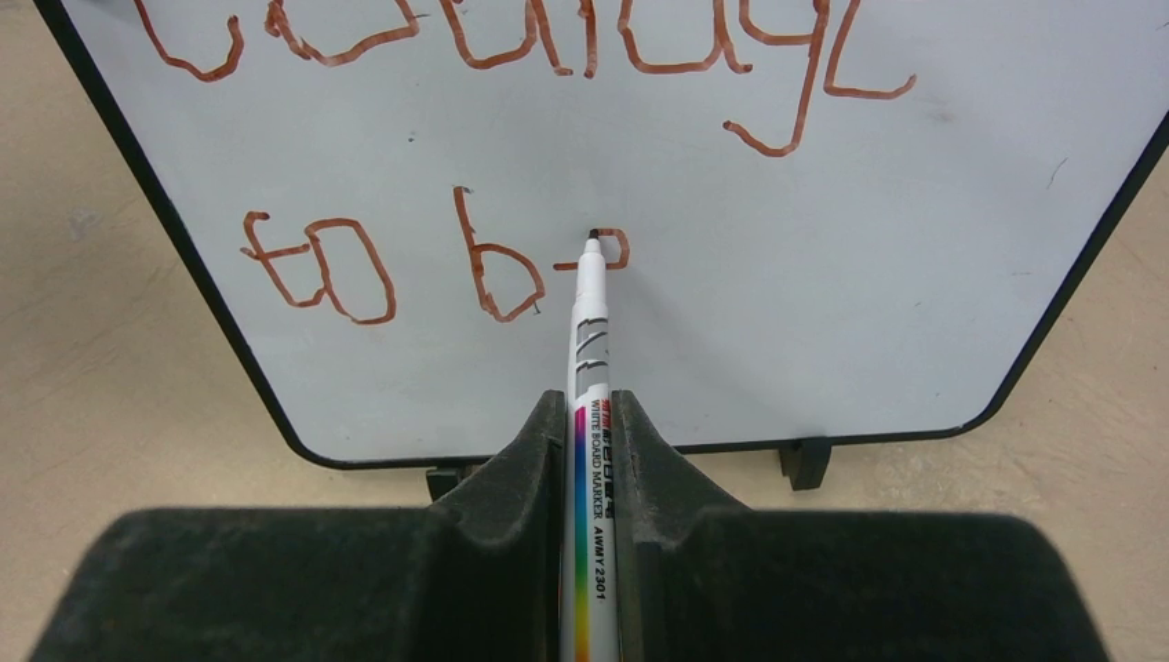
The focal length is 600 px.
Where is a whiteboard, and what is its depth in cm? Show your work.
Pixel: (849, 162)
Endpoints: (171, 233), (1107, 233)
Size in the image = 1107 − 171 = 936 px
Actual size ≈ 29.8 cm
Depth = focal length × actual size / size in the image = 600 × 29.8 / 936 = 19.1 cm
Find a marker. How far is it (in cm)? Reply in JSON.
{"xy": [590, 635], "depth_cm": 9.6}
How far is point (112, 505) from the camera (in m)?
0.267
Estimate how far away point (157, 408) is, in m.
0.277
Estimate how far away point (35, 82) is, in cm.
30.7
